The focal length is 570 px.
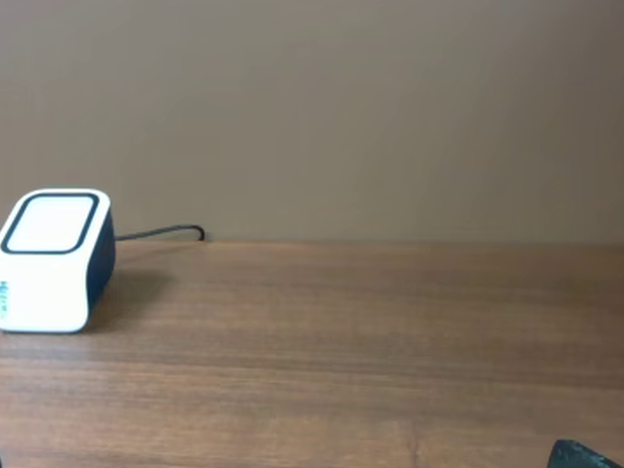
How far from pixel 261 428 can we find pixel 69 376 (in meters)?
0.158

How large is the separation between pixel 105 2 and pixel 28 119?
0.151 meters

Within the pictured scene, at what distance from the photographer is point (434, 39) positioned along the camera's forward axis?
0.555 m

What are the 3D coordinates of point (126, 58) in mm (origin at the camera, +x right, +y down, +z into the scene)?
(-186, -175, 561)

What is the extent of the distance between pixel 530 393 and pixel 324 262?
0.820 feet

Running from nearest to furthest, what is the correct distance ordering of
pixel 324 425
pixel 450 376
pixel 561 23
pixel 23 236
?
pixel 324 425
pixel 450 376
pixel 23 236
pixel 561 23

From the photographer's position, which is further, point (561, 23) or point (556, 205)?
point (556, 205)

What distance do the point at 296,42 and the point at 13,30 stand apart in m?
0.282

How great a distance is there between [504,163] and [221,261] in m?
0.312

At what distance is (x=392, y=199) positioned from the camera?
0.623 m

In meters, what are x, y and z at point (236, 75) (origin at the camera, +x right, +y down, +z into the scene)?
(-0.076, -0.157, 0.569)

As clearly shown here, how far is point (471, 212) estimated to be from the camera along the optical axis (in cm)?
62.9

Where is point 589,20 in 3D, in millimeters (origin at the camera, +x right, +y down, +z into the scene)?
(255, -197, 548)

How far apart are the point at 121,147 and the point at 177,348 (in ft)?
0.847

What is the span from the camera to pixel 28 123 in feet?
1.929

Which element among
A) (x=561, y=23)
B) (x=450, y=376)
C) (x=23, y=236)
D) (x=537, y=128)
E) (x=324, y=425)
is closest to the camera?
(x=324, y=425)

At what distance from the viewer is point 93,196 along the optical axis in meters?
0.517

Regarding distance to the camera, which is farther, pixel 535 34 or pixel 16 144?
pixel 16 144

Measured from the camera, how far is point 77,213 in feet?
1.629

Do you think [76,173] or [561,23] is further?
[76,173]

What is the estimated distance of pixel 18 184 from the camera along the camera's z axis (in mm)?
616

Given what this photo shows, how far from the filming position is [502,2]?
54.2cm

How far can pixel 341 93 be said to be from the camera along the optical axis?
1.888 feet
